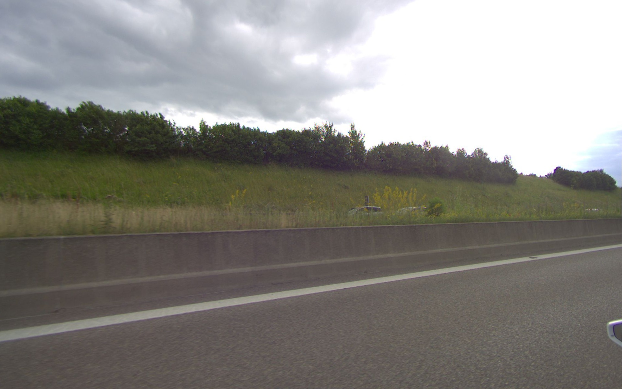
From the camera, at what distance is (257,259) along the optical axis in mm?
5497

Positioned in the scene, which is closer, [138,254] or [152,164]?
[138,254]

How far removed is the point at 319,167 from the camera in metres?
48.6

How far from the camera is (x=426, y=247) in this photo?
767 centimetres

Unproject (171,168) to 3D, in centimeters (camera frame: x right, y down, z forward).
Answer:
(-1581, -307, 3543)

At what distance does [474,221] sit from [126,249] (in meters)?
8.33

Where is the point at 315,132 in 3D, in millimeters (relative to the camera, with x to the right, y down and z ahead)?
(298, -9601, 49150)

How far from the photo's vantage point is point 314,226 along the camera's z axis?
6.24m

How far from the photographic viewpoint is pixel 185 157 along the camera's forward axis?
127 feet

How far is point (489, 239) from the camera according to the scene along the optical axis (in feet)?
29.7

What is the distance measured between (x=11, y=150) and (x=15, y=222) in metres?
36.2

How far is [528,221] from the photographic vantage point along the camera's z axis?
33.6 feet

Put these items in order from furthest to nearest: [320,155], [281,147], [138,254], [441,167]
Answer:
[441,167], [320,155], [281,147], [138,254]

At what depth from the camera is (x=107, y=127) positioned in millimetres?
36004

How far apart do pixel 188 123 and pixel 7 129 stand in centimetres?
1654

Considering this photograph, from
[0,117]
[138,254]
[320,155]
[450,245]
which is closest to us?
[138,254]

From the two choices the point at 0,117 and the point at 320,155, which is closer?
the point at 0,117

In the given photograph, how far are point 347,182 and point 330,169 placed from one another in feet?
15.0

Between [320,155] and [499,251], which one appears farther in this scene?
[320,155]

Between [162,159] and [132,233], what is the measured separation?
3582cm

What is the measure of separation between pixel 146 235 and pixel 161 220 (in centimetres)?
127

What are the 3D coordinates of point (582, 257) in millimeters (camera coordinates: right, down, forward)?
(7338, 1597, 8687)

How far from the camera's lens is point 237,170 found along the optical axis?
130ft
